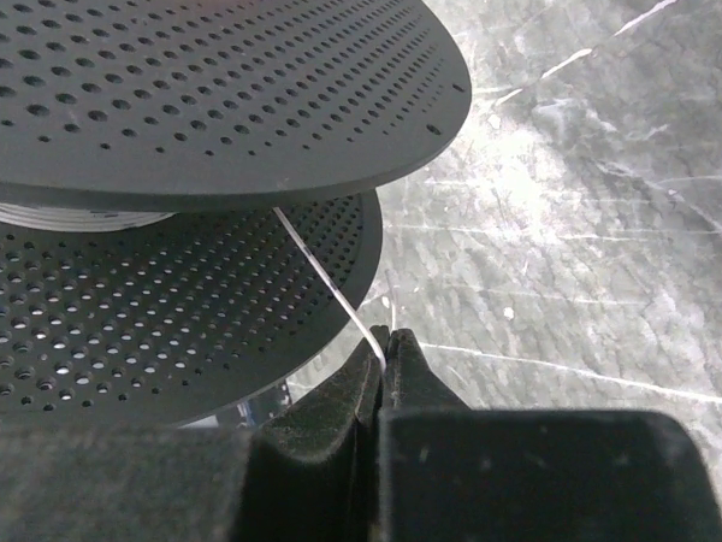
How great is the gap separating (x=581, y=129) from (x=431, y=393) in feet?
0.731

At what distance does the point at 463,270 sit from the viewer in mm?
322

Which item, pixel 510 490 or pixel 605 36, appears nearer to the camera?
pixel 510 490

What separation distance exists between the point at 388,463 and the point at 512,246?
282 millimetres

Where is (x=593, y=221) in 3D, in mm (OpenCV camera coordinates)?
(123, -26, 265)

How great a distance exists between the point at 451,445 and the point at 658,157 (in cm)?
25.9

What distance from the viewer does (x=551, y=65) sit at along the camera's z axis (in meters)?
0.272

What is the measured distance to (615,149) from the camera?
0.254 metres

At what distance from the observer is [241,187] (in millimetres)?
89

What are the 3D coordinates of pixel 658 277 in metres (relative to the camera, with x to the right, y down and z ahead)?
(0.148, 0.003, 0.246)

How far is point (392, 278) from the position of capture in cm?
36.2

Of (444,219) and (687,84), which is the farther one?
(444,219)

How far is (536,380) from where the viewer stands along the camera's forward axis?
0.297 metres

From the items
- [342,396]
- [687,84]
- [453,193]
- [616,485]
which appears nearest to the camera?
[616,485]

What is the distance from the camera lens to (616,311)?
26.1 centimetres

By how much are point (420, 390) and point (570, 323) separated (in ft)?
0.702

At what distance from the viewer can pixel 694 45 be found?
0.225 metres

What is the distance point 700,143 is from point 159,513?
0.884 ft

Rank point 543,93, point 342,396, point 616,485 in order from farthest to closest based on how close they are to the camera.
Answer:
point 543,93 > point 342,396 > point 616,485

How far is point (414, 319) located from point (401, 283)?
0.026 m

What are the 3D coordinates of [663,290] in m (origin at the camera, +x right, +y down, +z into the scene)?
(0.150, 0.010, 0.245)

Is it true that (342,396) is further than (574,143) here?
No

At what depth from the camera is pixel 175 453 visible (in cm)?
3.3
